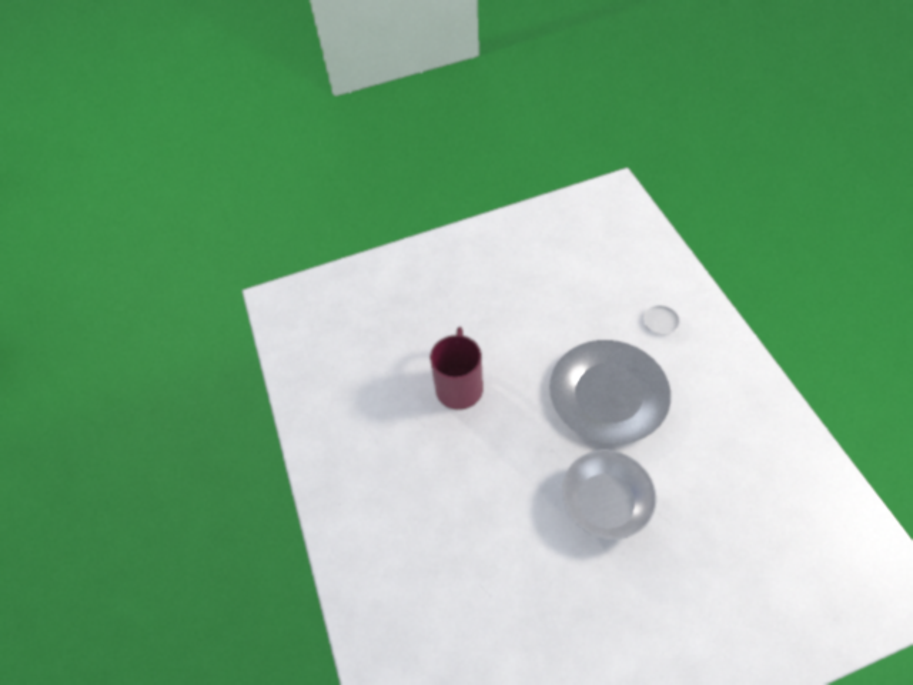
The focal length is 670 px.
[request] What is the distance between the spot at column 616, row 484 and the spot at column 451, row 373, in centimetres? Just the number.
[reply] 30.9
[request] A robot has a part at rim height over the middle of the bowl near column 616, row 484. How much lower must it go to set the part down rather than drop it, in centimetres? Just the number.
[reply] 3.0
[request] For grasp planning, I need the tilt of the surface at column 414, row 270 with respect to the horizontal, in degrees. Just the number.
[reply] 0
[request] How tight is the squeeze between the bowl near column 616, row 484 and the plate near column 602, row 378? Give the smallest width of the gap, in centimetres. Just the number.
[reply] 2.8
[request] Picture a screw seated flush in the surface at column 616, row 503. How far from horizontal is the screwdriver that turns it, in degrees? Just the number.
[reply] 90
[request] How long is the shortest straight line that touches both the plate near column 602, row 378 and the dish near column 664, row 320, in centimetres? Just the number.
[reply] 4.6
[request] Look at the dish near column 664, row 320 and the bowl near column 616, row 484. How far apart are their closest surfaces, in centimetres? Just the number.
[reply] 24.2
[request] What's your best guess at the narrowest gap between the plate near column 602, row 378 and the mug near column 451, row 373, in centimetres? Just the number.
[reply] 10.3
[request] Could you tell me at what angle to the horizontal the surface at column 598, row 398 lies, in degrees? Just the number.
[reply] 0
